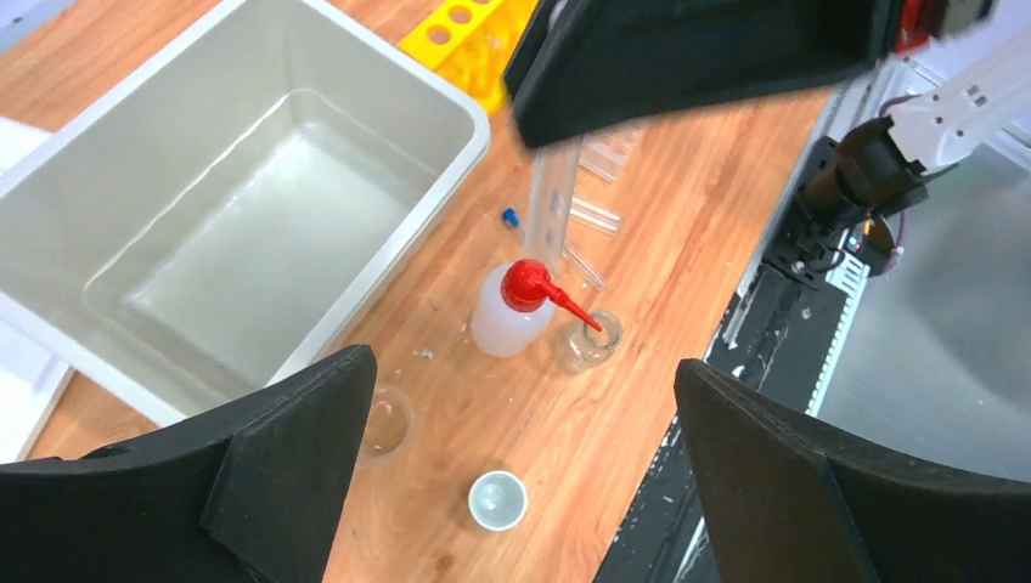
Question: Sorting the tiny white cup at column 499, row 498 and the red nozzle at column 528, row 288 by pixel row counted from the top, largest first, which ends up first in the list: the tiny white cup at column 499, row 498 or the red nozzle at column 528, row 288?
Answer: the tiny white cup

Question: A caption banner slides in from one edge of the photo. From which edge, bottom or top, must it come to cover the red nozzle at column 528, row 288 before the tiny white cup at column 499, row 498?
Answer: top

